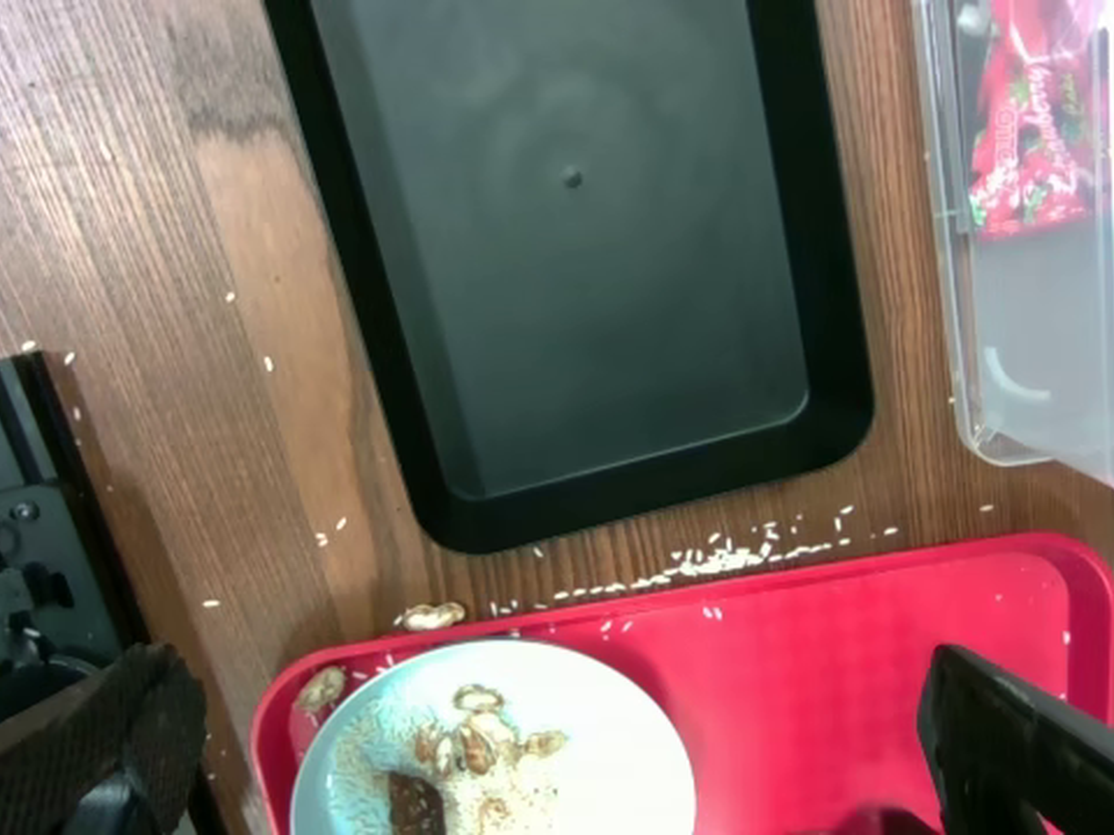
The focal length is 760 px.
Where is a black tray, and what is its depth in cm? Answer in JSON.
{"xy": [583, 233], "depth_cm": 31.5}
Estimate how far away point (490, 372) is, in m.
0.323
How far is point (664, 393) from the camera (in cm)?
33.2
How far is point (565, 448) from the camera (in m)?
0.333
